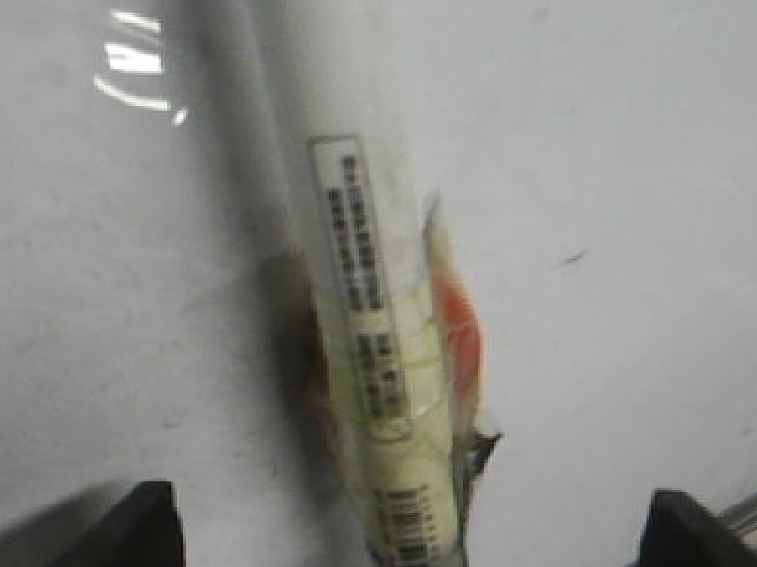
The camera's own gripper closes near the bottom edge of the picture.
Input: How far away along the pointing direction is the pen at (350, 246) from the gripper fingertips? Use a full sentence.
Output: Looking down the gripper's axis, the fingertips are behind the pen at (350, 246) by 0.6 in.
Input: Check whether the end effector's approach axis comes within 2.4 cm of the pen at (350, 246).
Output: no
